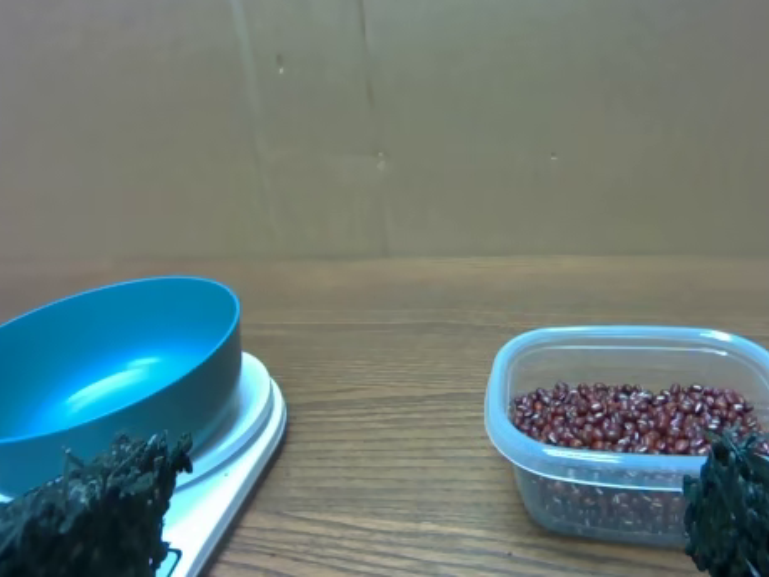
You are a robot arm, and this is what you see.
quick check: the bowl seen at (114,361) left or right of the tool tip Left
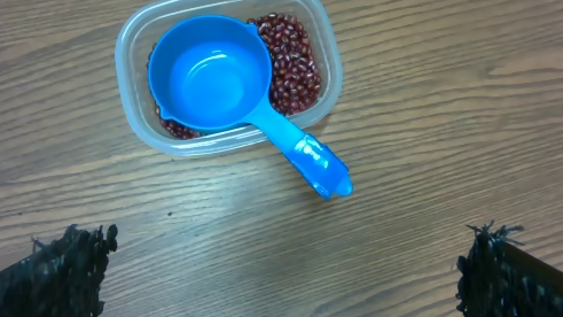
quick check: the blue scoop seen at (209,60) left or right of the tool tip Left
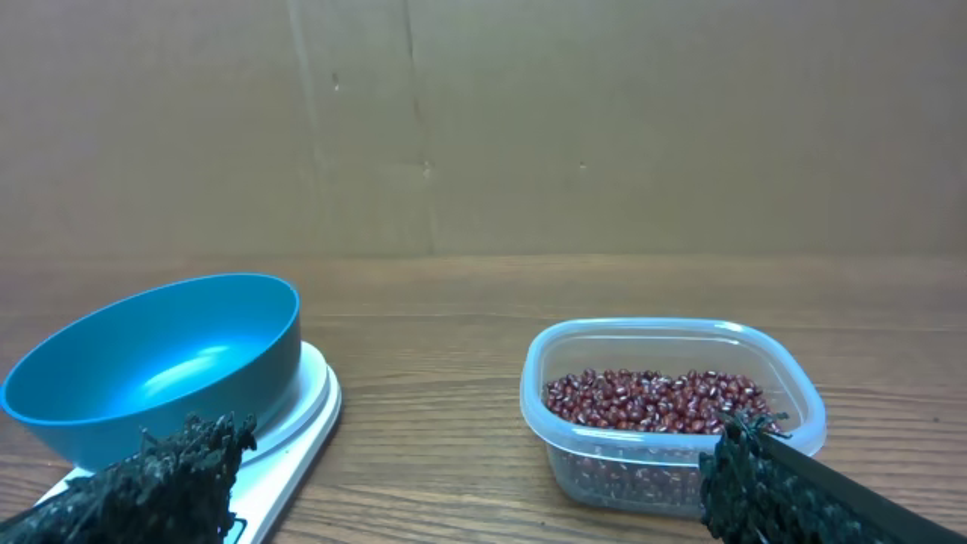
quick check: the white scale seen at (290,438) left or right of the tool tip Left
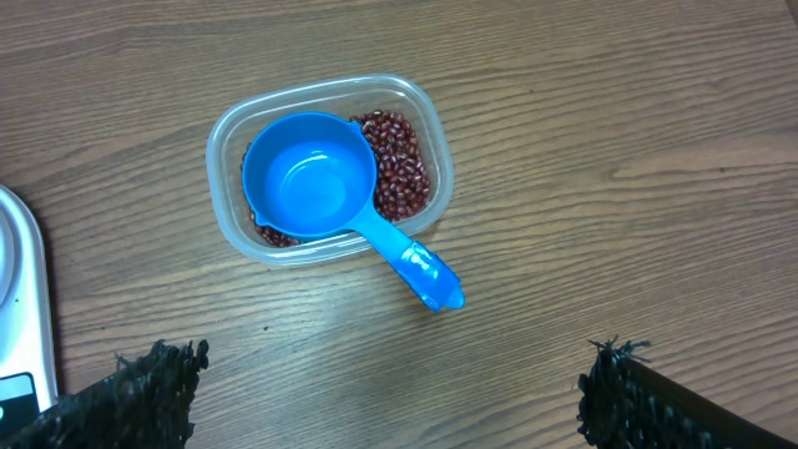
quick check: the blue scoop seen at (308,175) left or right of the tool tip Left
